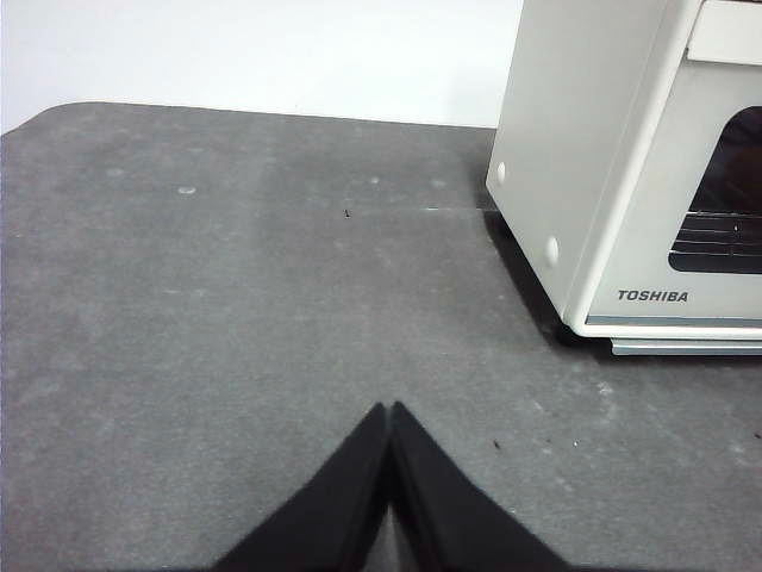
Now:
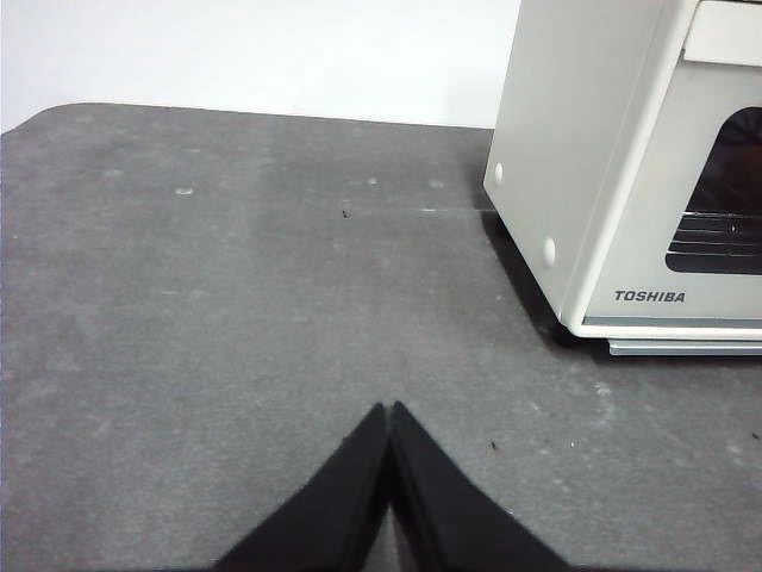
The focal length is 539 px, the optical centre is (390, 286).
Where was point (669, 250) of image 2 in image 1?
[672, 250]
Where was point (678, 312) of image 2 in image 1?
[680, 312]
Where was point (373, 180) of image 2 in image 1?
[375, 179]
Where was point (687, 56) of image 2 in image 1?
[691, 55]
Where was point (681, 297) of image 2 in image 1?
[684, 296]
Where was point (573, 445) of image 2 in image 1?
[576, 444]
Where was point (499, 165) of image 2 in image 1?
[502, 164]
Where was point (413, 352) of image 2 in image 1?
[416, 351]
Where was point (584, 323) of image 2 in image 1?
[586, 323]
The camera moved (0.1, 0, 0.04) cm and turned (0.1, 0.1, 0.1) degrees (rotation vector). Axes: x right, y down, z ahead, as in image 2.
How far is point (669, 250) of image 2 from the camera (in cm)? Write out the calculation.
Match in image 1: (672, 250)
Lens distortion: small
With the camera's turn undone = (672, 250) rotated by (-0.1, -0.1, -0.1) degrees = (671, 250)
Shift in x = 671 - 669 = 2 px, too small to triangulate
Depth: about 28.8 cm
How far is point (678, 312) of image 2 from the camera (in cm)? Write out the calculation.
Match in image 1: (680, 312)
Lens distortion: small
With the camera's turn undone = (680, 312) rotated by (-0.1, -0.1, -0.1) degrees = (679, 312)
Shift in x = 679 - 678 = 1 px, too small to triangulate
Depth: about 31.2 cm
